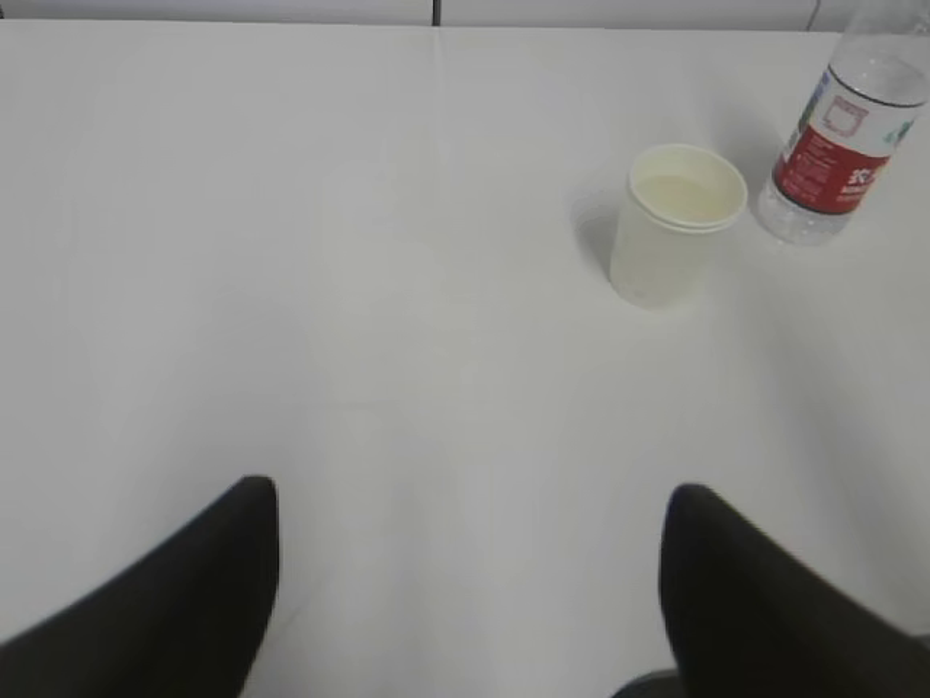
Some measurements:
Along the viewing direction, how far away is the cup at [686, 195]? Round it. 0.41 meters
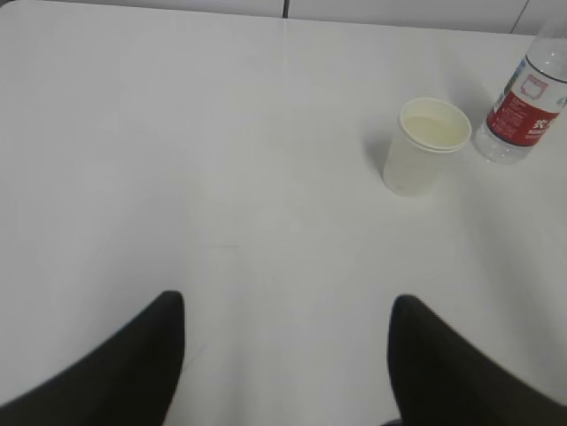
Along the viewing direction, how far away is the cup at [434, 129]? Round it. 0.41 meters
